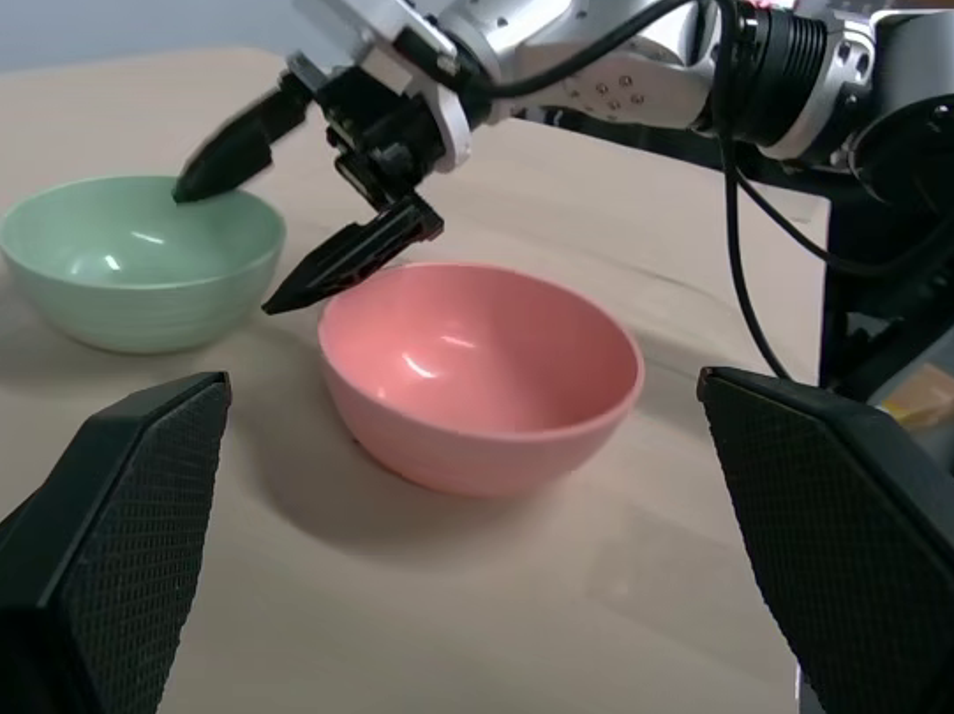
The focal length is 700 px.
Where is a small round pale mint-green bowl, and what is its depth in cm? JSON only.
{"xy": [133, 272], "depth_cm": 37.5}
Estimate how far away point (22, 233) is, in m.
0.33
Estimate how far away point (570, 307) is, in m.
0.32
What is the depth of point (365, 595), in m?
0.24
